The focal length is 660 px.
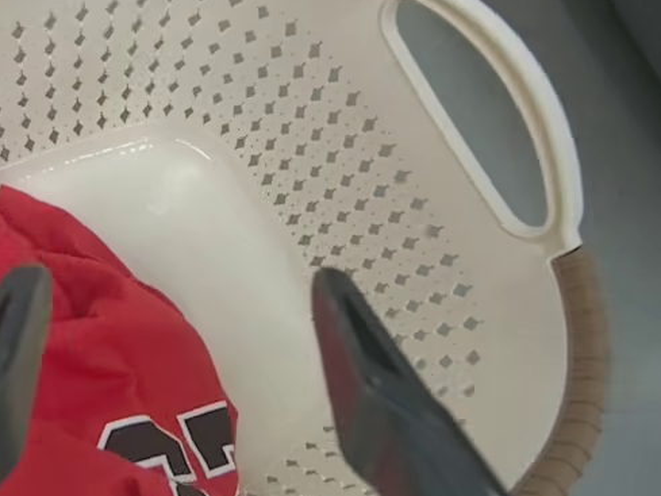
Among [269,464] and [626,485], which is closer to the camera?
[269,464]

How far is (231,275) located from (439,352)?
123 mm

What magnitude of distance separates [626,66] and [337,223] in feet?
1.05

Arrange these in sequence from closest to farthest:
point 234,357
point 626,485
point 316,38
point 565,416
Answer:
1. point 565,416
2. point 316,38
3. point 234,357
4. point 626,485

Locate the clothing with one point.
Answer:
(118, 383)

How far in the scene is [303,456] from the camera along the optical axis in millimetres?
285

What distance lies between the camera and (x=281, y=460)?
294 mm

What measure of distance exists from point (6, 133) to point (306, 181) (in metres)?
0.14

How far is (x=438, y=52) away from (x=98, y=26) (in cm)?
26.2

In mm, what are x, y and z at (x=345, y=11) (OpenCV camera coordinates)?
(5, -88, 253)

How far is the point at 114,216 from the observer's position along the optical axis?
328 millimetres

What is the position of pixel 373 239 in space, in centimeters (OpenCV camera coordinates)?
(1.8, -0.3, 28.8)

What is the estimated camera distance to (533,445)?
0.22m

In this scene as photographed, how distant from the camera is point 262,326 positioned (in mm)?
336

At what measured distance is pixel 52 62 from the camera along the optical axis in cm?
25.5

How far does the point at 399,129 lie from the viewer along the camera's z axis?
0.866ft

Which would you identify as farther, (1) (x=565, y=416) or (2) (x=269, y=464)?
(2) (x=269, y=464)

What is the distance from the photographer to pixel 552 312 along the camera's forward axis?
234 mm
